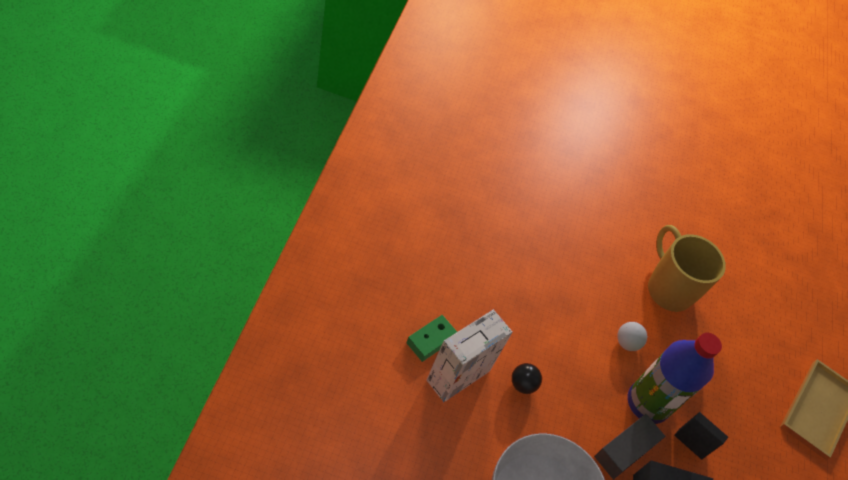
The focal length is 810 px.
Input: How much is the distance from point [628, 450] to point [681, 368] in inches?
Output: approx. 5 inches
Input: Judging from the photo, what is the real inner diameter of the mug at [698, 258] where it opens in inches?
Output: approx. 3 inches
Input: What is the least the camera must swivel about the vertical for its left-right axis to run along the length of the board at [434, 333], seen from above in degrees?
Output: approx. 40°
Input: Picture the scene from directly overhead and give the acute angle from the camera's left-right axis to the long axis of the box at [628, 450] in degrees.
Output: approx. 37°
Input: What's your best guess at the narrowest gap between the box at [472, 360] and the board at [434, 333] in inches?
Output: approx. 1 inch
